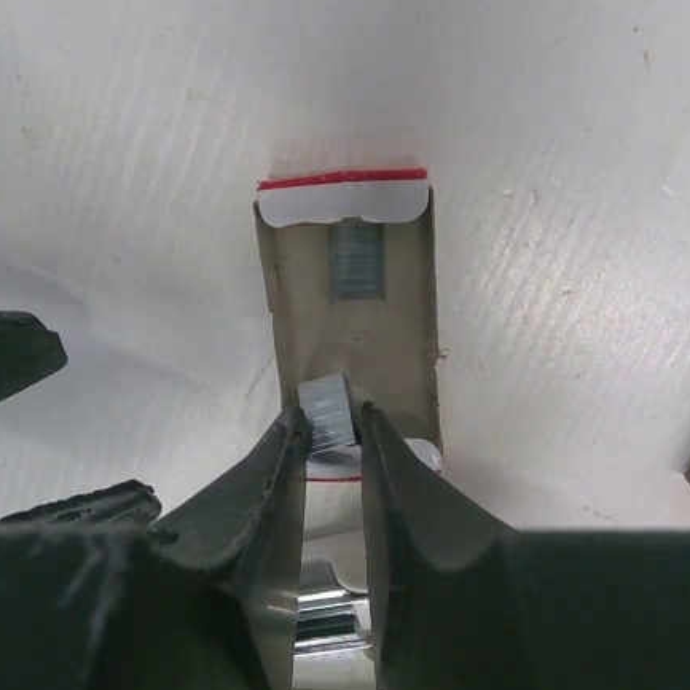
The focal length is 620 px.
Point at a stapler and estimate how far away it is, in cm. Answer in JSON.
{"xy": [335, 622], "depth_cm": 16.2}
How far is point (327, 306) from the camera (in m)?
0.152
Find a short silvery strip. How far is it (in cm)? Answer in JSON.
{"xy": [329, 413], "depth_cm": 14.9}
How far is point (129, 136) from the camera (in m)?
0.146
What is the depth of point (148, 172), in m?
0.148
